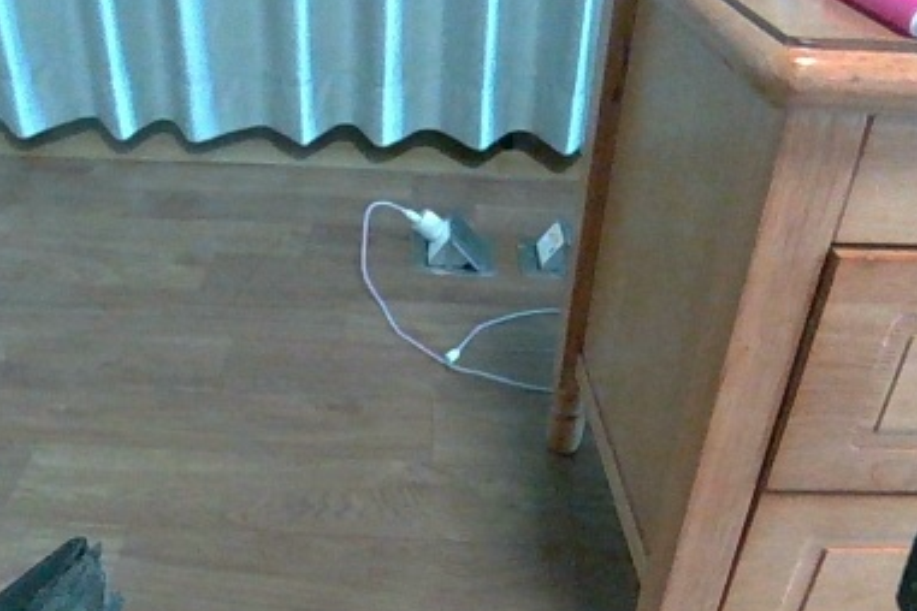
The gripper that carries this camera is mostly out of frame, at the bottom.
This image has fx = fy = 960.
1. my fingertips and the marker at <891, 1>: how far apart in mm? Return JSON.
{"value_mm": 428}
